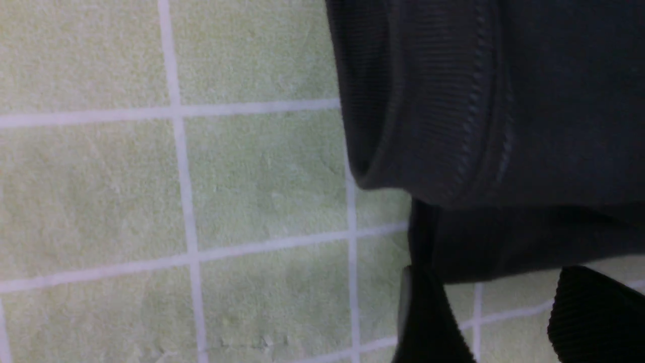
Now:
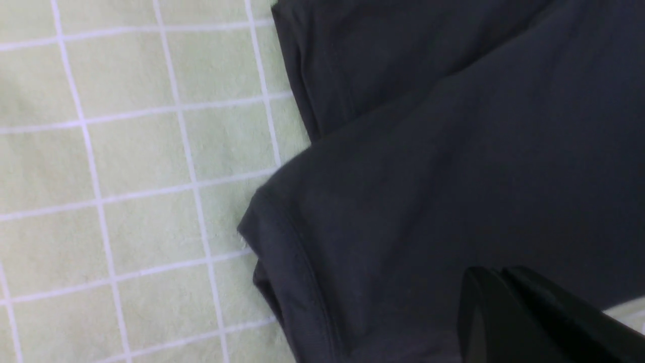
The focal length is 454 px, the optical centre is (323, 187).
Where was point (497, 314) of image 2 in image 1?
on the gripper
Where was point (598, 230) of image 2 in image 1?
out of view
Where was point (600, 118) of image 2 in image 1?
out of view
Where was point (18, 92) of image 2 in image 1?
out of view
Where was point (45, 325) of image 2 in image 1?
out of view
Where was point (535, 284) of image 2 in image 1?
on the gripper
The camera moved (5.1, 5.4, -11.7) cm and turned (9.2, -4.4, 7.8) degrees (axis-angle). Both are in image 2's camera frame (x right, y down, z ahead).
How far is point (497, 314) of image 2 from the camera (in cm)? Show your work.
In image 1: it moves with the camera, so can't triangulate
Depth by eye ≈ 9.4 cm
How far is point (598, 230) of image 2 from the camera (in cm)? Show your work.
In image 1: out of view, so can't triangulate
Depth by eye ≈ 27.5 cm
